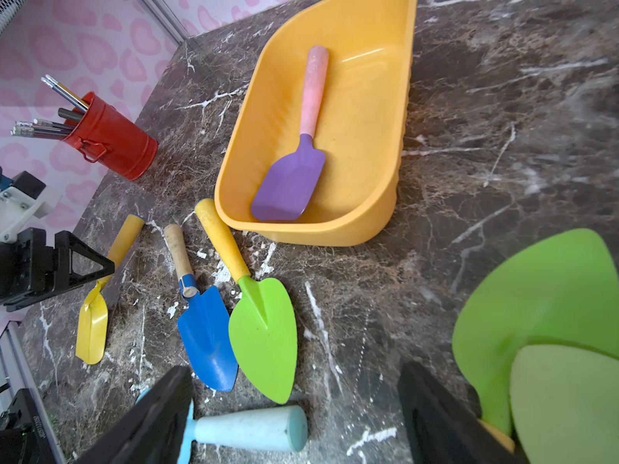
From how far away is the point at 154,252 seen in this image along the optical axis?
36.2 cm

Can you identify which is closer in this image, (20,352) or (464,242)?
(464,242)

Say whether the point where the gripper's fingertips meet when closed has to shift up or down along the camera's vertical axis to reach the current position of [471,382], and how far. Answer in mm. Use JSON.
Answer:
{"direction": "down", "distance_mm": 31}

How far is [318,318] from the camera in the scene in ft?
0.73

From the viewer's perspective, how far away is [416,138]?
245mm

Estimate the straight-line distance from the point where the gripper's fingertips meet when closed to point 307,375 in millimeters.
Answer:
128

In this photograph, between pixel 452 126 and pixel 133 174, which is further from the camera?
pixel 133 174

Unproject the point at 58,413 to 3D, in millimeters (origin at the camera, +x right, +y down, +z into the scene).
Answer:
(-342, 231, 327)

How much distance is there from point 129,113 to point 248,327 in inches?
25.20

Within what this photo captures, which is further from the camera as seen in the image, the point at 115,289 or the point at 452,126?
the point at 115,289

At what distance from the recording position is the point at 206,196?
1.167 ft

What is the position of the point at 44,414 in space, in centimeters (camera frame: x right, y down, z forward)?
(-37.7, 24.2, 33.8)

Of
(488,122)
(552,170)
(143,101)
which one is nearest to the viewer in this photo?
(552,170)

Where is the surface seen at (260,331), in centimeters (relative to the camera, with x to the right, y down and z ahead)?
(-4.7, 8.6, 23.8)

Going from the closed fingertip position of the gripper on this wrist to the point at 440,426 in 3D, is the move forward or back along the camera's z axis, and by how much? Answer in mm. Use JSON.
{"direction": "back", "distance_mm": 21}

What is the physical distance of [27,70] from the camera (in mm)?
461

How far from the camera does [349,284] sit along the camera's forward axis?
22.3 cm

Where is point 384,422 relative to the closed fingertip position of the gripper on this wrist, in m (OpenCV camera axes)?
(0.056, 0.068, 0.083)

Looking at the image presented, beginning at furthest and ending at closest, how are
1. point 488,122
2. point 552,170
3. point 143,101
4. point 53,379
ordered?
point 143,101 → point 53,379 → point 488,122 → point 552,170

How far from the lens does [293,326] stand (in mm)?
216

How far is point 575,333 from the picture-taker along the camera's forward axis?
0.15 m

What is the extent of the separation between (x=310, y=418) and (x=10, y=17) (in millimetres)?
651

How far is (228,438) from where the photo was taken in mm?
199

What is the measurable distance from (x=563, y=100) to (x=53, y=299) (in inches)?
29.00

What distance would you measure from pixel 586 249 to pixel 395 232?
0.345 feet

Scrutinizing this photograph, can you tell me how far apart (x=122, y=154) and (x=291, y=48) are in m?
0.34

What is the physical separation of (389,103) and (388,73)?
0.129ft
